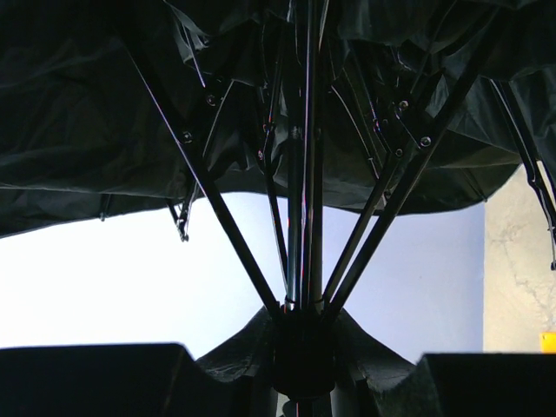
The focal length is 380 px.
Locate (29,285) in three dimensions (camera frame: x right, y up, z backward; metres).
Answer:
(-0.446, -0.139, -0.711)

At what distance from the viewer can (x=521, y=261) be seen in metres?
0.450

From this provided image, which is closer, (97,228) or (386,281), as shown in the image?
(386,281)

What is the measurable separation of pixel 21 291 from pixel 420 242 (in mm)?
712

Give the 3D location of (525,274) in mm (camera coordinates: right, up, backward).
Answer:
(309, -82, -442)

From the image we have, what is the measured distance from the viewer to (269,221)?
660 mm

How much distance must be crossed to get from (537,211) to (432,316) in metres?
0.257

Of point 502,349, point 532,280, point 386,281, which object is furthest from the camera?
point 386,281

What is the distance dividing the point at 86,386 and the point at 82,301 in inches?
29.42

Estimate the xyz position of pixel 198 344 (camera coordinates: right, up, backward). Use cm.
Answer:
(-13.3, -23.0, -64.6)

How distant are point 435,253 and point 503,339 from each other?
164 millimetres

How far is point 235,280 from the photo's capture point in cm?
64.7

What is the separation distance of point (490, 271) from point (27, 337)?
31.36 inches

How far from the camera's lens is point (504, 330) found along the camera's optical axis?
488 millimetres

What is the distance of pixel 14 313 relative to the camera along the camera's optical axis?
712 mm

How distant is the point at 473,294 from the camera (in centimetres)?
58.6

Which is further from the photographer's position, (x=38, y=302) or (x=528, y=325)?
(x=38, y=302)

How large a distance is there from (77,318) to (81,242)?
13.3 cm

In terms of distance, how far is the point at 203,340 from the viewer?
645mm

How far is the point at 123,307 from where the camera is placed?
676mm

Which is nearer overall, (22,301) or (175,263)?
(175,263)

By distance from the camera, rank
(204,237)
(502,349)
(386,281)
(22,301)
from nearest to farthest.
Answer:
(502,349) < (386,281) < (204,237) < (22,301)

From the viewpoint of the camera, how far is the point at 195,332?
648mm
